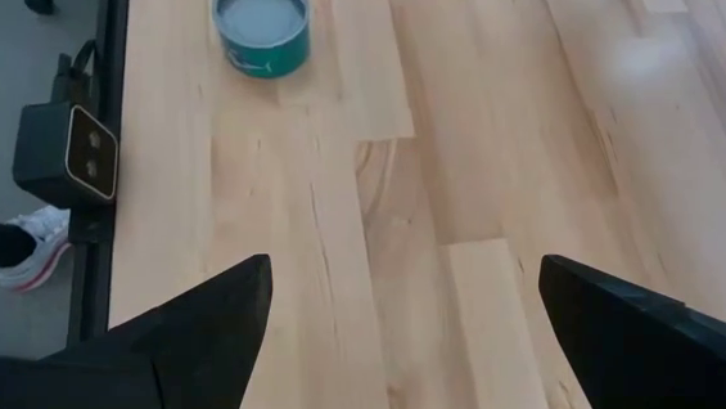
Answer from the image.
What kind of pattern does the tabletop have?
It has a wood-grain pattern made of joined planks with some darker streaks.
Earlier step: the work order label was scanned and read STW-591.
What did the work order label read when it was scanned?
The work order label read STW-591.
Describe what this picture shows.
A wrist-camera view shows two black gripper fingers over a light wooden tabletop with a teal container near the top, a black device at the table's edge and part of a person's shoe on the left.
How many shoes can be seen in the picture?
One shoe can be seen.
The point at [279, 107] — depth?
29.0 cm
